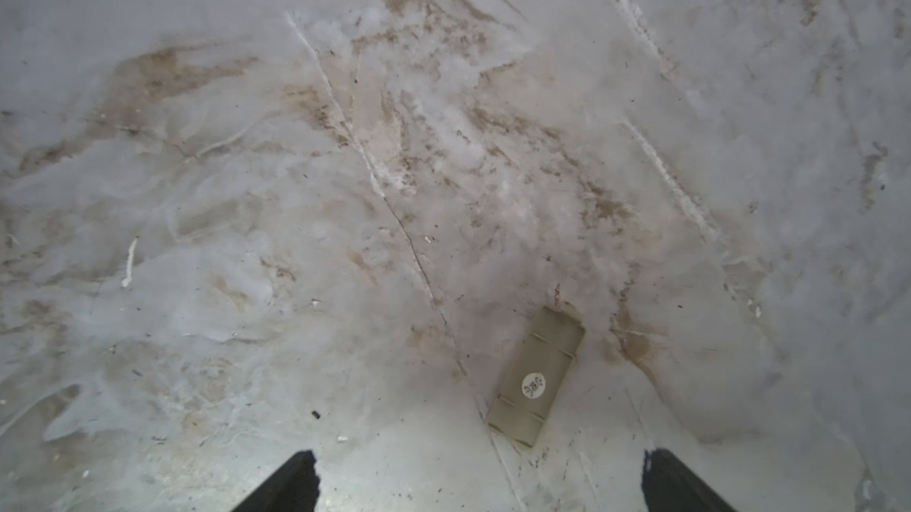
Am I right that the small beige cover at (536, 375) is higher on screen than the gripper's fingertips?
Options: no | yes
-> yes
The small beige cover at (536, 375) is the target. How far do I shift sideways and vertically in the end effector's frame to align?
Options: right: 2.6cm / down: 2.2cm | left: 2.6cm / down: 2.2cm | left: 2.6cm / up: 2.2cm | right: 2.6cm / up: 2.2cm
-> right: 2.6cm / down: 2.2cm
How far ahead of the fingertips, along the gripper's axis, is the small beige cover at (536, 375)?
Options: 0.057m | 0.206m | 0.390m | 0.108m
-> 0.057m
